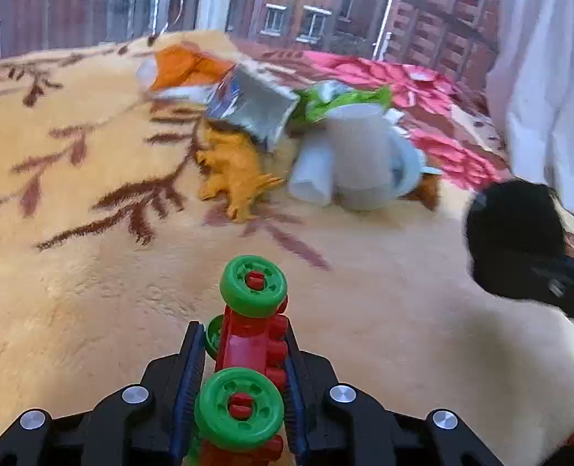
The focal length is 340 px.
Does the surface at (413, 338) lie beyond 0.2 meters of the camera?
No
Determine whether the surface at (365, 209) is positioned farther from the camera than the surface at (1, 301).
Yes
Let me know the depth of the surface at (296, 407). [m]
0.074
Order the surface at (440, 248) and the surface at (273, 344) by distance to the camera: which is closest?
surface at (273, 344)
